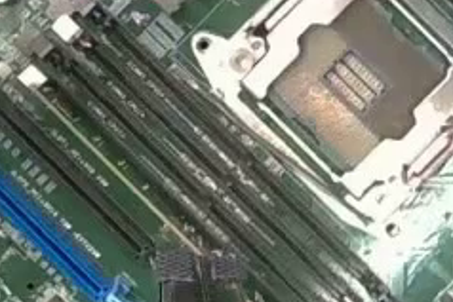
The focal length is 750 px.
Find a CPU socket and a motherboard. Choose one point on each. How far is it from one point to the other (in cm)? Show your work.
CPU socket: at (347, 71), depth ≈ 27.1 cm
Motherboard: at (170, 44), depth ≈ 27.3 cm
Difference in the image plane ≈ 6.5 cm
Depth difference = 27.3 − 27.1 = 0.2 cm
Distance = √(difference in the image plane² + depth difference²) = √(6.5² + 0.2²) = 6.5 cm
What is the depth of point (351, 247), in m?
0.272
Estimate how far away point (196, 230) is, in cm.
27.4
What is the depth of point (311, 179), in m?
0.272
